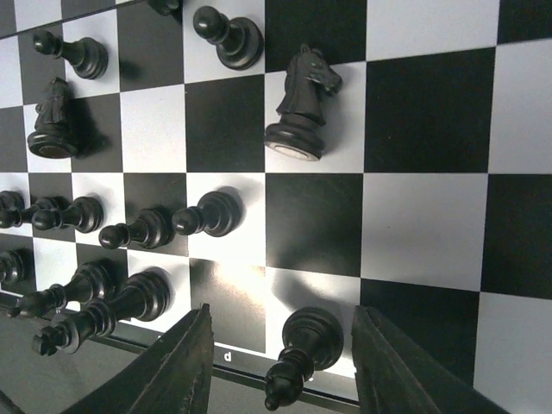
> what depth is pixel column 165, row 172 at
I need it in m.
0.127 m.
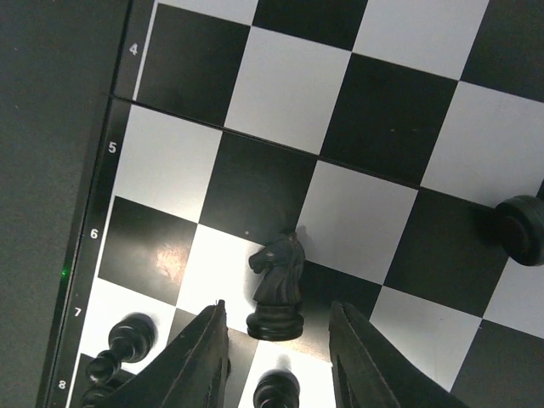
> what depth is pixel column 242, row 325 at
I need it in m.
0.114 m.
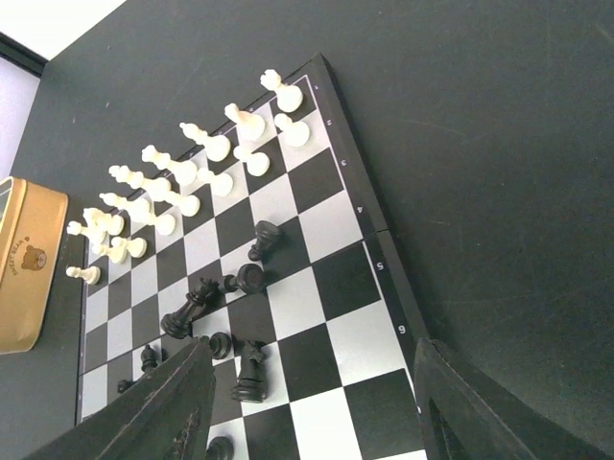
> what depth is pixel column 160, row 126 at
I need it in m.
0.371 m.
